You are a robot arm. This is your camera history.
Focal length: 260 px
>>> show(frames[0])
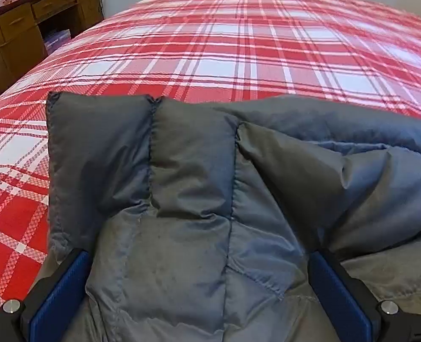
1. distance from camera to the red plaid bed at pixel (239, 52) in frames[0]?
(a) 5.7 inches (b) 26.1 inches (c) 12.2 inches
(c)
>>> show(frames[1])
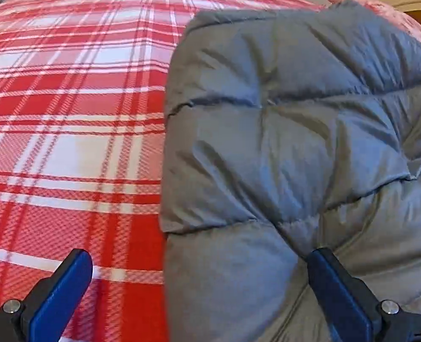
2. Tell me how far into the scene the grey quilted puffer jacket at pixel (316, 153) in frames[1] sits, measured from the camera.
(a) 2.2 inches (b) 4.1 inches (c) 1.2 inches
(b)
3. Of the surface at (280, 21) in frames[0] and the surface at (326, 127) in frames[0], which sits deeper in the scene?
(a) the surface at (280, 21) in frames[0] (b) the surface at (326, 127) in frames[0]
(a)
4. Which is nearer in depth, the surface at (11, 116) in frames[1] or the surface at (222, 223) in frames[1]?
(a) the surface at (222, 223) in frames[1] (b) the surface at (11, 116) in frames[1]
(a)
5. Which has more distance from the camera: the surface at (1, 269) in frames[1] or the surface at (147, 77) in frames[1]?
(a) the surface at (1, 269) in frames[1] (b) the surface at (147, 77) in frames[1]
(b)
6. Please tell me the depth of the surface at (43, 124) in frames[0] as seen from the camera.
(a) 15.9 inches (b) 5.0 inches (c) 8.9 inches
(c)
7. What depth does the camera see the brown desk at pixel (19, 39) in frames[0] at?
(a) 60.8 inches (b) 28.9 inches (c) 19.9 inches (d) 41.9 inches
(d)
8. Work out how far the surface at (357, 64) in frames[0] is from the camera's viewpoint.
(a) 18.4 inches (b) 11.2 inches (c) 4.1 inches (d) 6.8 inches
(b)
